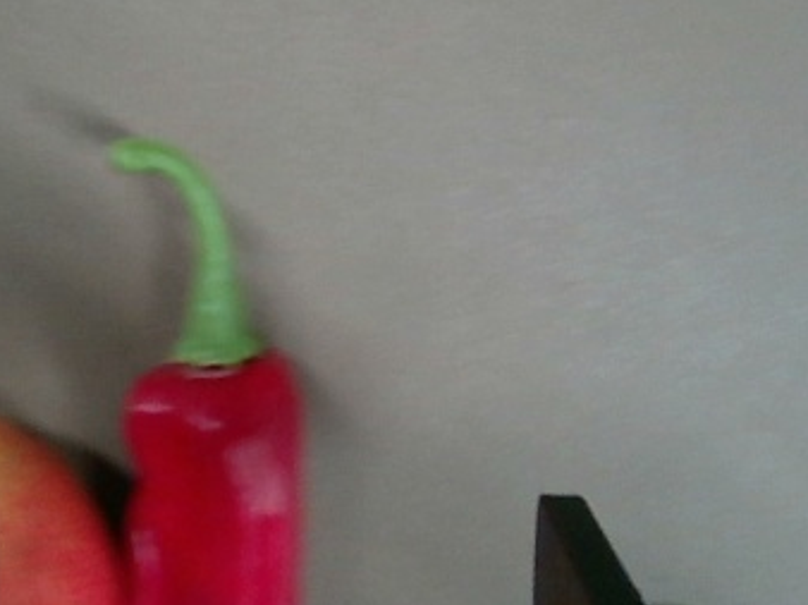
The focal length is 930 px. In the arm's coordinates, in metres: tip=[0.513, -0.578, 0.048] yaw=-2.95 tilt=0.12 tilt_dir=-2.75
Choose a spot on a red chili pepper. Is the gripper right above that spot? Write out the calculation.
Red chili pepper: pixel (206, 546)
Where the gripper would land: (261, 517)
Offset right in the image ≈ -0.010 m
Offset up in the image ≈ -0.005 m
Image right, in the arm's axes = (cos(yaw), sin(yaw)) = (cos(-2.95), sin(-2.95)) = (-0.982, -0.190)
Image up, in the arm's axes = (-sin(yaw), cos(yaw)) = (0.190, -0.982)
Move = offset right × image right + offset up × image up = -0.010 × (-0.982, -0.190) + (-0.005) × (0.190, -0.982) = (0.009, 0.007) m
Goal = tip + move = (0.513, -0.578) + (0.009, 0.007) = (0.522, -0.571) m
Distance to move = √(0.009² + 0.007²) = 0.011 m
Lined up (within 0.02 m)? 0.011 < 0.02, so yes
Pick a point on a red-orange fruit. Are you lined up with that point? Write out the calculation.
Red-orange fruit: pixel (39, 599)
Where the gripper would land: (261, 517)
Offset right in the image ≈ -0.039 m
Offset up in the image ≈ -0.006 m
Image right, in the arm's axes = (cos(yaw), sin(yaw)) = (cos(-2.95), sin(-2.95)) = (-0.982, -0.190)
Image up, in the arm's axes = (-sin(yaw), cos(yaw)) = (0.190, -0.982)
Move = offset right × image right + offset up × image up = -0.039 × (-0.982, -0.190) + (-0.006) × (0.190, -0.982) = (0.037, 0.013) m
Goal = tip + move = (0.513, -0.578) + (0.037, 0.013) = (0.550, -0.565) m
Distance to move = √(0.037² + 0.013²) = 0.039 m
Lined up (within 0.02 m)? 0.039 ≥ 0.02, so no
